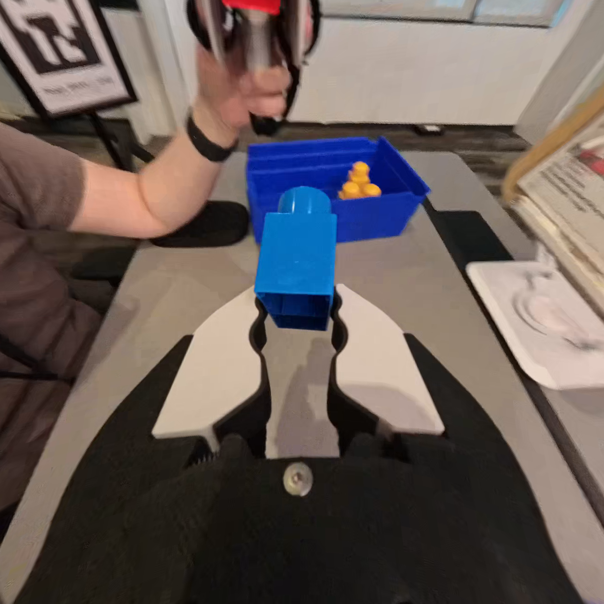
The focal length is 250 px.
> Checking: how far is the white tray at <539, 327> from my camera right now? Reply in plain English.
It's roughly 37.8 cm from the lens.
> So how much further back is the grey table at <183, 294> than the blue block at <297, 258>, then? Reply in plain English.
Something like 29.9 cm.
> the framed marker sign at <58, 55> or the blue bin at <376, 219> nearer to camera
Reply in plain English.
The nearer one is the blue bin.
> How far into the scene is pixel <393, 96>, counting from the camera? Reply in plain English.
The camera is 242.6 cm from pixel <393, 96>.
> Farther one, pixel <446, 80> or pixel <186, 431>? Reply in plain English.
Pixel <446, 80> is further away.
> i need the depth for pixel <577, 277>
Reply in plain English.
About 26.4 cm from the camera.
